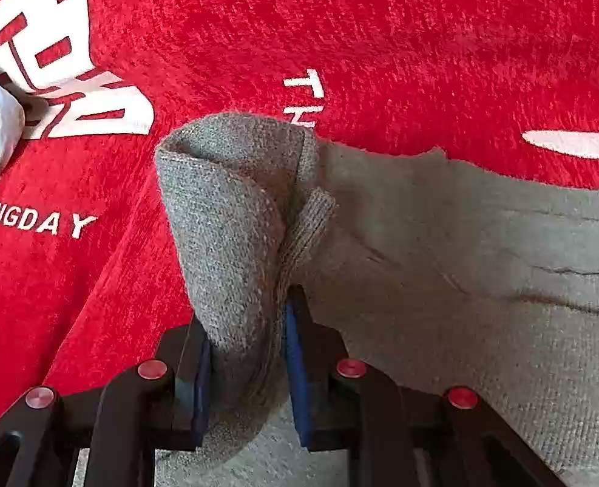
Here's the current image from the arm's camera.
Q: Which is closer to where the photo was taken from, the spot at column 539, row 102 or the spot at column 551, row 63? Return JSON.
A: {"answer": "spot at column 551, row 63"}
Q: Which is closer to where the photo was taken from, the spot at column 174, row 255 or the spot at column 33, row 196? Return JSON.
A: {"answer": "spot at column 174, row 255"}
Q: Can you estimate how far the spot at column 174, row 255 is from the spot at column 551, row 63 in mm? Return JSON.
A: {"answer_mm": 264}
